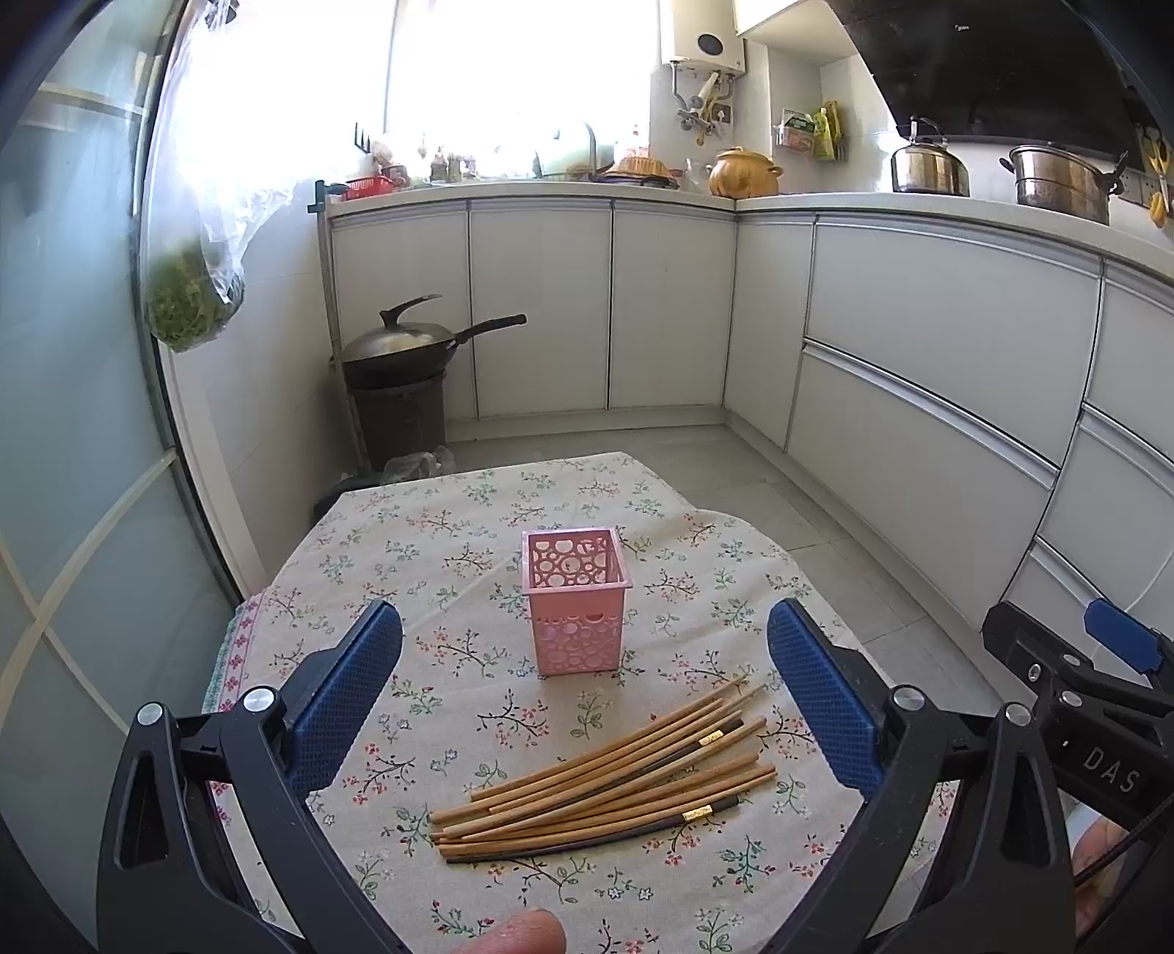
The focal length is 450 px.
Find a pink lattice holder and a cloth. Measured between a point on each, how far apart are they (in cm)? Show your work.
Pink lattice holder: pixel (585, 591), depth ~ 30.6 cm
Cloth: pixel (467, 717), depth ~ 31.2 cm
Offset in the image plane ~ 14.4 cm
Depth offset = 31.2 - 30.6 = 0.6 cm
Total distance = sqrt(offset in the image plane**2 + depth offset**2) = sqrt(14.4**2 + 0.6**2) = 14.4 cm
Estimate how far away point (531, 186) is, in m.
1.043
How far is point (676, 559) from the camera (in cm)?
49.4
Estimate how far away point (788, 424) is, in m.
1.134
